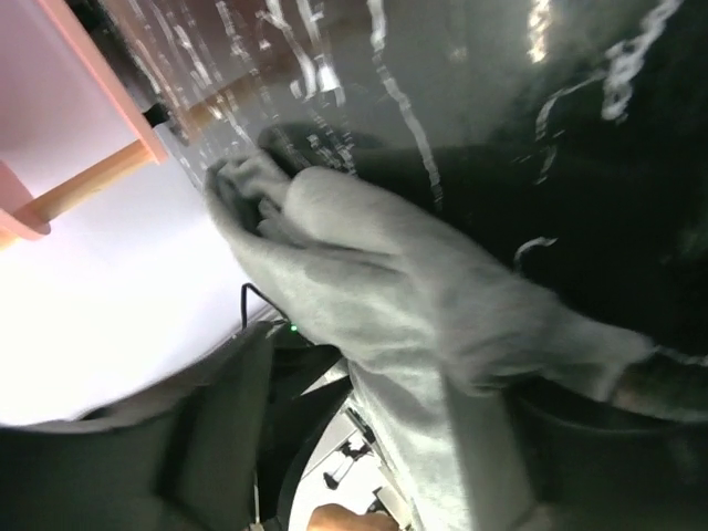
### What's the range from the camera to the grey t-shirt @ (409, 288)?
Approximately 4.3 in

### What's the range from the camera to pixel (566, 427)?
Approximately 2.6 in

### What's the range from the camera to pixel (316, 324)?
Approximately 6.4 in

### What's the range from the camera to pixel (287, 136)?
Approximately 6.9 in

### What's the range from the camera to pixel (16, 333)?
Approximately 26.7 in

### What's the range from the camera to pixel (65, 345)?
Approximately 29.1 in

